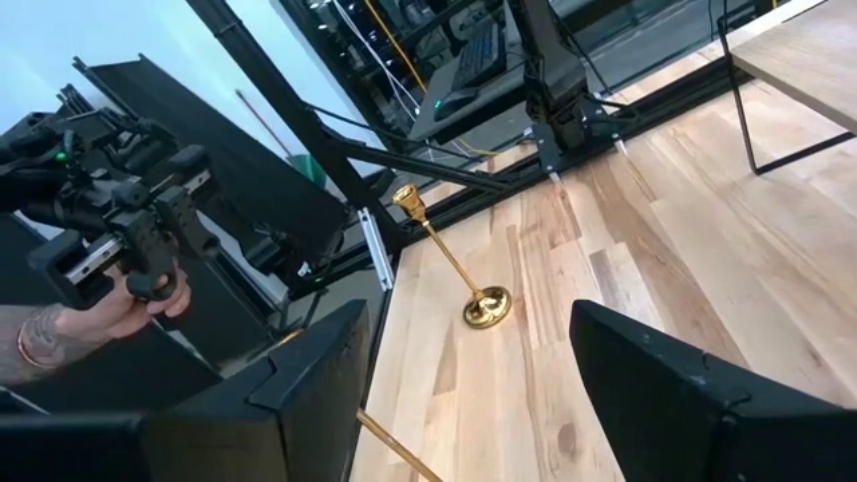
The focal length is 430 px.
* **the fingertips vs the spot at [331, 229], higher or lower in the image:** Lower.
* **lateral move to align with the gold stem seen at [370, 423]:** 5.4 cm left.
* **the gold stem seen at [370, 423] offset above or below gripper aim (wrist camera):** 15.2 cm down.
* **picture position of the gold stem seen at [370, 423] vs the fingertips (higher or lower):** Lower.
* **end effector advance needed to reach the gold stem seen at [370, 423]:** 12.3 cm.
